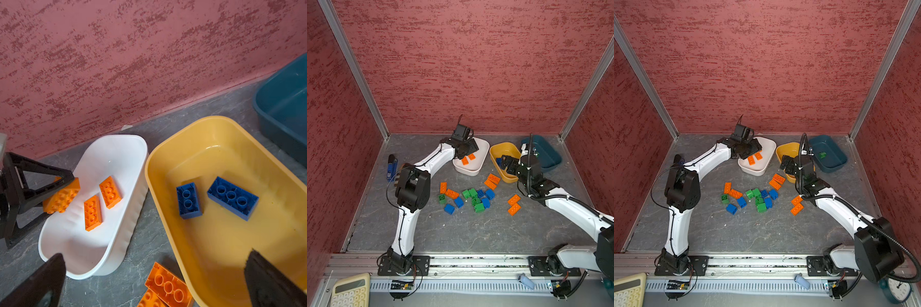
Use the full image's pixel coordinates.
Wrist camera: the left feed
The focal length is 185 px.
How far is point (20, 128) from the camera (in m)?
0.550
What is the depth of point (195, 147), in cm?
34.7
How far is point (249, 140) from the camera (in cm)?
26.3
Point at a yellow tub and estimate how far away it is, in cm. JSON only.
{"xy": [263, 241], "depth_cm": 24.3}
